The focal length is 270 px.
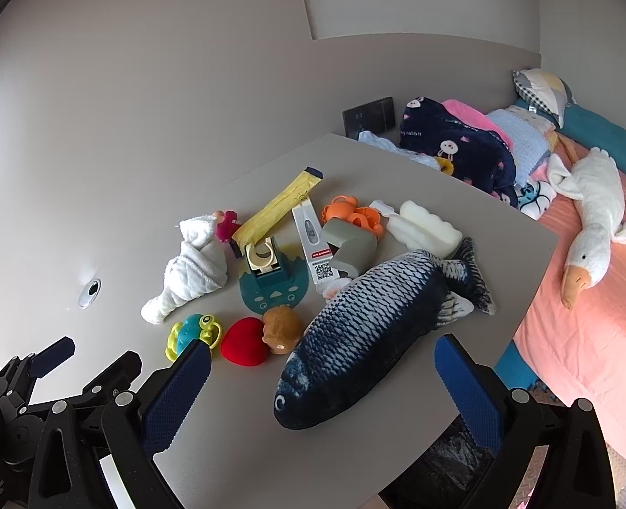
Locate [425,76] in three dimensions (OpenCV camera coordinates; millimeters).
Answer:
(334, -543, 639)

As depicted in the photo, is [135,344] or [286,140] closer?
[135,344]

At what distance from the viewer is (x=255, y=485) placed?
0.512 feet

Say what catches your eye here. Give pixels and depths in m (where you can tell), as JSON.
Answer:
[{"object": "white box", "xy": [316, 254], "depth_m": 0.282}, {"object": "white cloth", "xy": [194, 271], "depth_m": 0.278}, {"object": "table", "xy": [278, 452], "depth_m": 0.176}, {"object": "black bag", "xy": [446, 465]}]

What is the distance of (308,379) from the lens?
181 millimetres

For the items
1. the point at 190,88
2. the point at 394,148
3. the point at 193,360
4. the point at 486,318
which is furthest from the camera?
the point at 394,148

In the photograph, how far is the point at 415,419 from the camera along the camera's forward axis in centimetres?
17.5

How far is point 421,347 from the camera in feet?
0.711

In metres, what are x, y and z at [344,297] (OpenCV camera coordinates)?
(0.025, 0.034, 0.212)

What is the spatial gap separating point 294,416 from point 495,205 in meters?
0.361

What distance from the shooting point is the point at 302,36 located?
15.74 inches

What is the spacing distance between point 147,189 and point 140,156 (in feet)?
0.202

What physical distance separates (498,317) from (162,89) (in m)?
0.543

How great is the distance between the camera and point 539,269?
0.770 feet

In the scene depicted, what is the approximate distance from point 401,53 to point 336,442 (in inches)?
31.65

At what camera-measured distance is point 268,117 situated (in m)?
0.468

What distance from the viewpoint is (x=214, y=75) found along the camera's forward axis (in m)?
0.361

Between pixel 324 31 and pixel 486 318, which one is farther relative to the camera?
pixel 324 31
